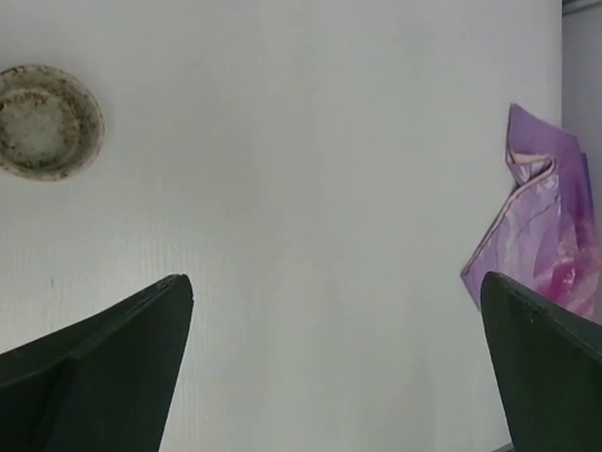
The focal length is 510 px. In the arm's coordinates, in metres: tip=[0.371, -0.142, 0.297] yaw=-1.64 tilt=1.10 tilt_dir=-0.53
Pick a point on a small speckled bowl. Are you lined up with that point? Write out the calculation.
Small speckled bowl: pixel (38, 122)
Going straight down, the gripper lands at: (84, 262)
Offset right in the image ≈ -0.032 m
Offset up in the image ≈ 0.097 m
Image right, in the arm's axes = (cos(yaw), sin(yaw)) = (cos(-1.64), sin(-1.64)) = (-0.069, -0.998)
Image up, in the arm's axes = (-sin(yaw), cos(yaw)) = (0.998, -0.069)
Move = offset right * image right + offset up * image up = -0.032 * (-0.069, -0.998) + 0.097 * (0.998, -0.069) = (0.099, 0.025) m
Target = tip + move = (0.371, -0.142) + (0.099, 0.025) = (0.470, -0.117) m
Length of the move = sqrt(0.099^2 + 0.025^2) = 0.102 m
Lined up (within 0.02 m)? 0.102 >= 0.02, so no
